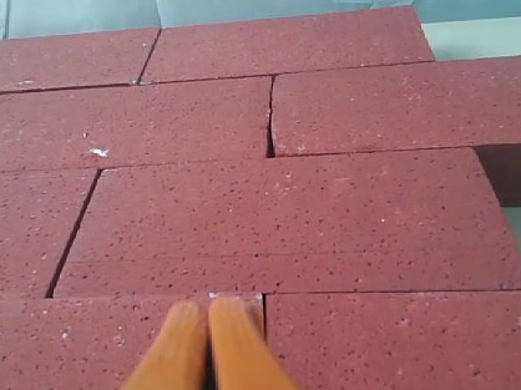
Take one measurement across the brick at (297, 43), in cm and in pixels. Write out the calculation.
Real size: about 23.4 cm
Edge pixels: (152, 56), (422, 33)
Size in pixels = sqrt((422 - 152)^2 + (56 - 33)^2) = 271 px
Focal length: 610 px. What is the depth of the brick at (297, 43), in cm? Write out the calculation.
Depth = focal length * real size / size in pixels = 610 * 23.4 / 271 = 52.7 cm
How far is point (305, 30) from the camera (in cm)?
55.5
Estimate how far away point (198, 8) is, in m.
0.708
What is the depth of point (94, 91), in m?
0.513
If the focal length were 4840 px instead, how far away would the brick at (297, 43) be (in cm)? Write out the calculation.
Depth = focal length * real size / size in pixels = 4840 * 23.4 / 271 = 417.9 cm
